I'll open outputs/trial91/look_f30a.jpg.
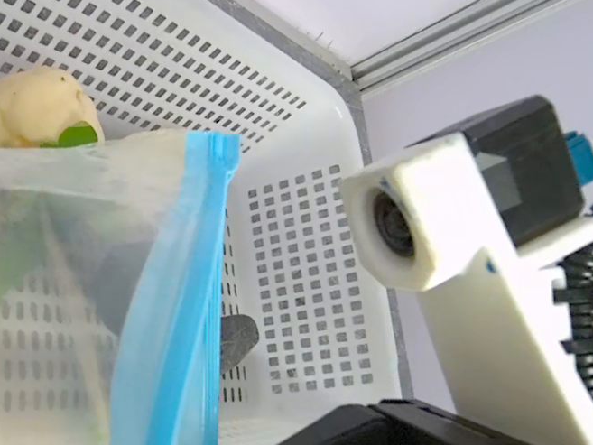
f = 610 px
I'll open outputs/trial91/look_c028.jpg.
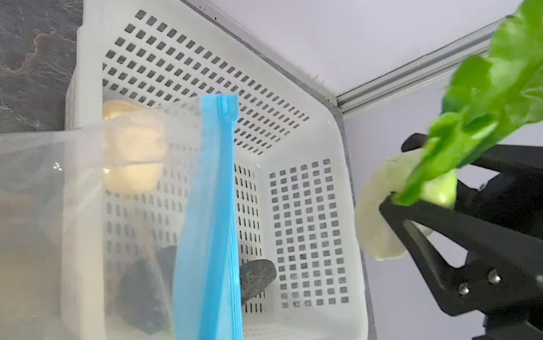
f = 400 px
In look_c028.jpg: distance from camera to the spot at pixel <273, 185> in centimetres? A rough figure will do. 53 centimetres
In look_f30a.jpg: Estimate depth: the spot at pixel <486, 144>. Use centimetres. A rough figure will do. 17 centimetres
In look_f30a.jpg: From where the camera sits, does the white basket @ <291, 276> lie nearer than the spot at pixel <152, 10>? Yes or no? no
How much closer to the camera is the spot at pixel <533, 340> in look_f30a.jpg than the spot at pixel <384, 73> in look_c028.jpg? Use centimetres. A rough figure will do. 70 centimetres
